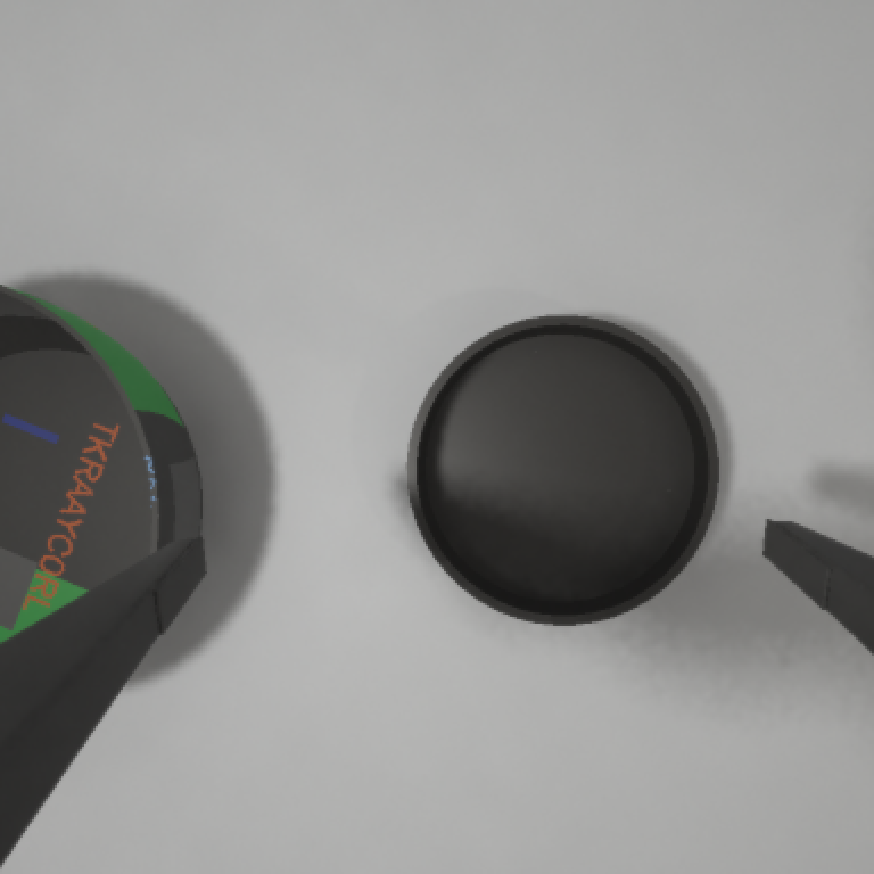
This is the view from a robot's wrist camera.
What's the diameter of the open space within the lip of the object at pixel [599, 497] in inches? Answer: 3.1 inches
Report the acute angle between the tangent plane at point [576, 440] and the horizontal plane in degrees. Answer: 0 degrees
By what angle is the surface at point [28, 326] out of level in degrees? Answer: 68 degrees
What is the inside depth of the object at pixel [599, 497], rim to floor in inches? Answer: 0.6 inches
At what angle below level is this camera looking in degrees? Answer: 83 degrees
